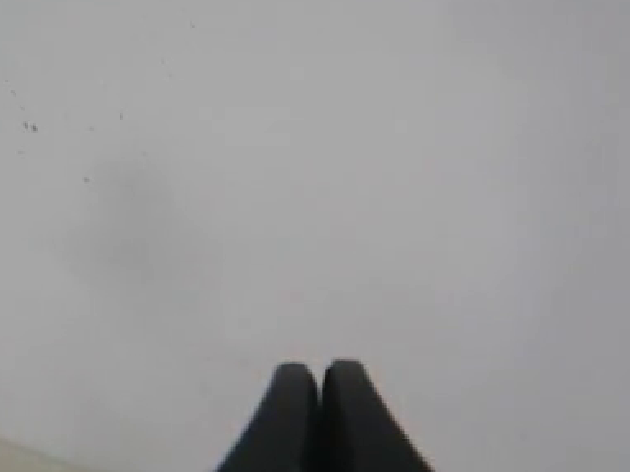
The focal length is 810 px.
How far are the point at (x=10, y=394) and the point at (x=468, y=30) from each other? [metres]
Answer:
0.572 metres
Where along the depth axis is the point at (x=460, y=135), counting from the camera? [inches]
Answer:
25.3 inches
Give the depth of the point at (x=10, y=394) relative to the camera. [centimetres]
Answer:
83.2 centimetres
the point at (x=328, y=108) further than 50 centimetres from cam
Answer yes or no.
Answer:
Yes
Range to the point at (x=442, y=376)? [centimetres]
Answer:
68.1 centimetres
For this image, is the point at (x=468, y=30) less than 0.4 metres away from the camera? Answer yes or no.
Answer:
No
